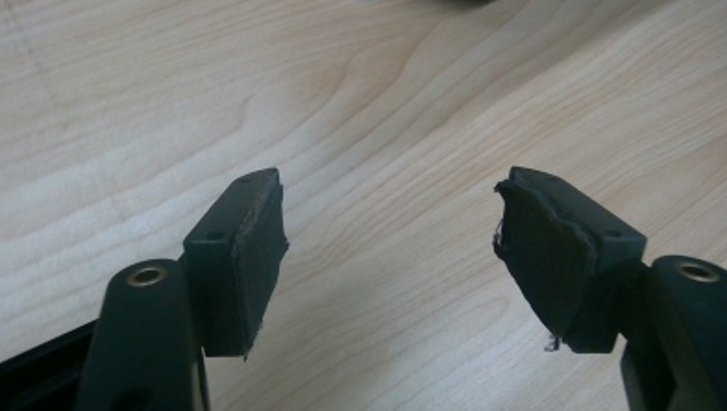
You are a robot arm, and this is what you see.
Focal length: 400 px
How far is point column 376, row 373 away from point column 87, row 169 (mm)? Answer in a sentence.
My estimate is 136 mm.
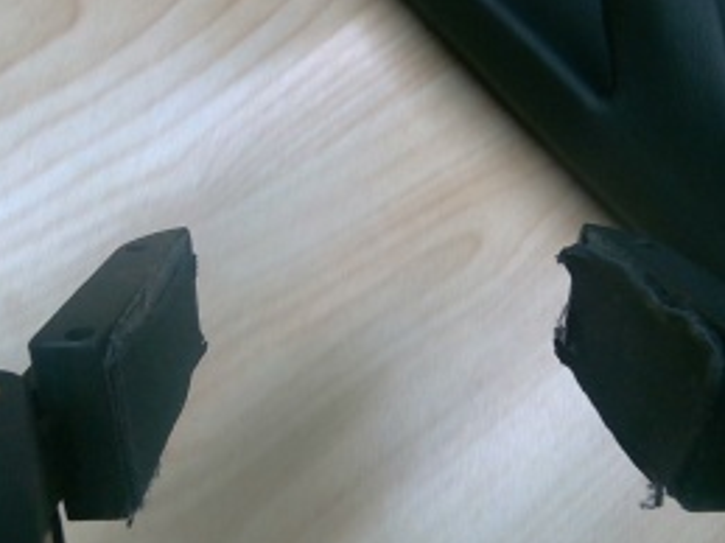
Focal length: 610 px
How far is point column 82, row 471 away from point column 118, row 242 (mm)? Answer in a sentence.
My estimate is 97 mm.
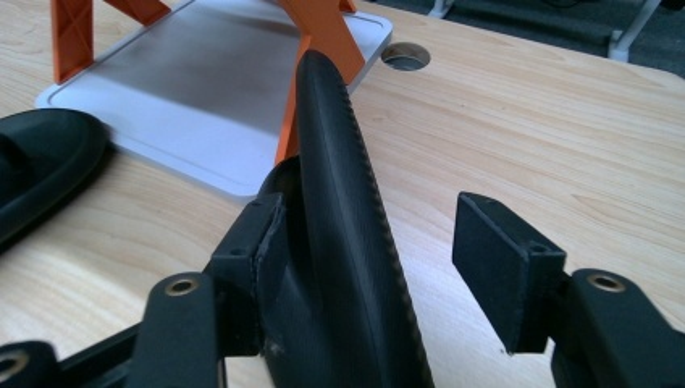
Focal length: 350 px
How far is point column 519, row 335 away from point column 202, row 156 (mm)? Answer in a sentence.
My estimate is 248 mm.
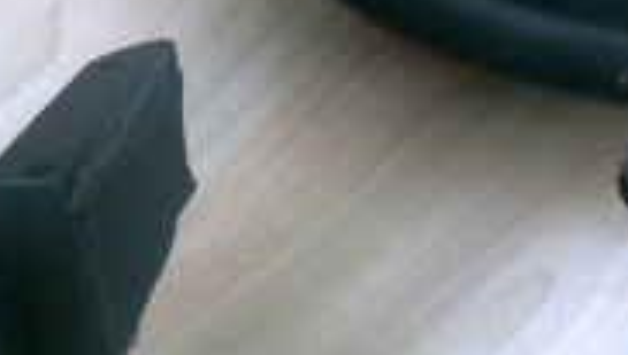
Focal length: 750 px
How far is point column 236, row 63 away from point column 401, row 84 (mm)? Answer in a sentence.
My estimate is 43 mm.
